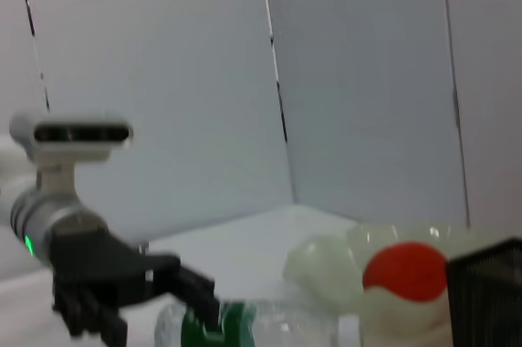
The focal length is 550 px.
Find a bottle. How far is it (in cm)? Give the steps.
Position in the image: (261, 331)
Opposite edges: (155, 331), (360, 331)
Size in pixels = 360 − 155 = 205 px
Actual size ≈ 17.9 cm
Distance = focal length × actual size ÷ size in pixels = 550 × 17.9 ÷ 205 = 48.0 cm
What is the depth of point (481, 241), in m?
0.577
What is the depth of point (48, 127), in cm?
44.3
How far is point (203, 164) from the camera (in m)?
0.987
